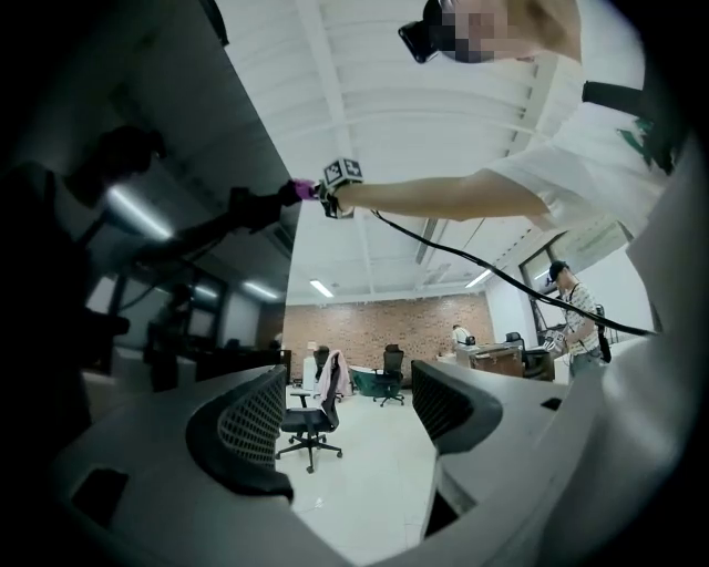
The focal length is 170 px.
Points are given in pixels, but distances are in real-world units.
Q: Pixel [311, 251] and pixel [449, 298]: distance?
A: I get 3.97 metres.
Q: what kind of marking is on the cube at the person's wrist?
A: It has black and white square fiducial-style markers on its faces.
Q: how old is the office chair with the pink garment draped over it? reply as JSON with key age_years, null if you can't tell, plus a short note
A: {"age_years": null, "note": "can't tell the chair's age from a photo"}
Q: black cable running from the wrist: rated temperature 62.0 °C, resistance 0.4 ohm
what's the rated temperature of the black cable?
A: The black cable is rated for 62.0 °C.
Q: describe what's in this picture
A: A fisheye view of an office-like room where a person in a white top reaches an arm out toward a dark reflective surface, with desk chairs and other people further back.
